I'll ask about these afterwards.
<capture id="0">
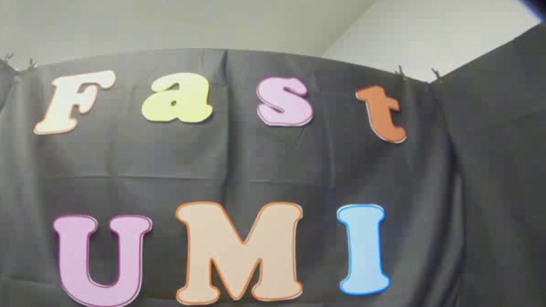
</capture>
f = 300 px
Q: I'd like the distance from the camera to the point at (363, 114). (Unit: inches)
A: The point at (363, 114) is at a depth of 40.9 inches.
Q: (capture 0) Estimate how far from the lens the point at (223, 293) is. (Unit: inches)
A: From where the picture was taken, the point at (223, 293) is about 25.8 inches away.
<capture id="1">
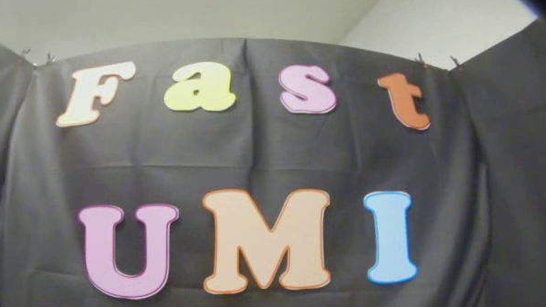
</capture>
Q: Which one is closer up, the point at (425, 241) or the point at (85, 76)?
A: From the camera's viewpoint, the closer of the point at (425, 241) and the point at (85, 76) is the point at (425, 241).
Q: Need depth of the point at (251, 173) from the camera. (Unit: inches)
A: The point at (251, 173) appears at a camera distance of 32.5 inches.
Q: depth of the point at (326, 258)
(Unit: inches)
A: The point at (326, 258) is at a depth of 29.0 inches.
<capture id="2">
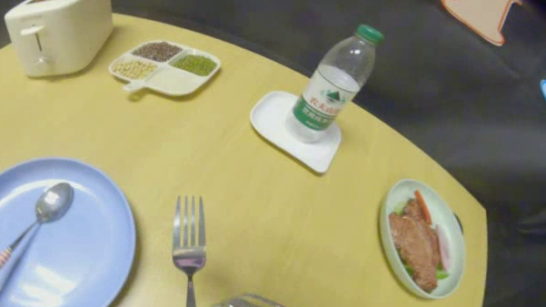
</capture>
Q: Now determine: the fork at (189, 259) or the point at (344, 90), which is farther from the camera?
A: Given the fork at (189, 259) and the point at (344, 90), the farther one from the lens is the point at (344, 90).
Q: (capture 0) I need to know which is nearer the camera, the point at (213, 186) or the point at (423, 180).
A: Of the two, the point at (213, 186) and the point at (423, 180), the one nearest the camera is the point at (213, 186).
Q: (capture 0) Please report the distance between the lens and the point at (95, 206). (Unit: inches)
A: The distance between the camera and the point at (95, 206) comes out to 27.6 inches.
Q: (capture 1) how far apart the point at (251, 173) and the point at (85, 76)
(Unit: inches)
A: The real-world distance between the point at (251, 173) and the point at (85, 76) is approximately 30.4 inches.
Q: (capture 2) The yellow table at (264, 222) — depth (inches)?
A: From where the picture was taken, the yellow table at (264, 222) is about 13.6 inches away.
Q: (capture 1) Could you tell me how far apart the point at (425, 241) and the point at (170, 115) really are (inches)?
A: The direct distance between the point at (425, 241) and the point at (170, 115) works out to 34.6 inches.
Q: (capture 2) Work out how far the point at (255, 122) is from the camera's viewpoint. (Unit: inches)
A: The distance from the camera to the point at (255, 122) is 17.4 inches.
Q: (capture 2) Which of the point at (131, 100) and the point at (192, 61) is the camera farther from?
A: Of the two, the point at (131, 100) and the point at (192, 61), the farther is the point at (192, 61).
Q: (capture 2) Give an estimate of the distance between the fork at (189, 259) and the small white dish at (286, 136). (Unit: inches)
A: Between the fork at (189, 259) and the small white dish at (286, 136), the distance is 12.1 inches.
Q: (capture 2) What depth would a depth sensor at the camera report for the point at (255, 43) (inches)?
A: Measured from the camera, the point at (255, 43) is 25.2 inches away.
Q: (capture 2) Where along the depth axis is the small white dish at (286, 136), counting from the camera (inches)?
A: The z-distance from the camera to the small white dish at (286, 136) is 17.6 inches.
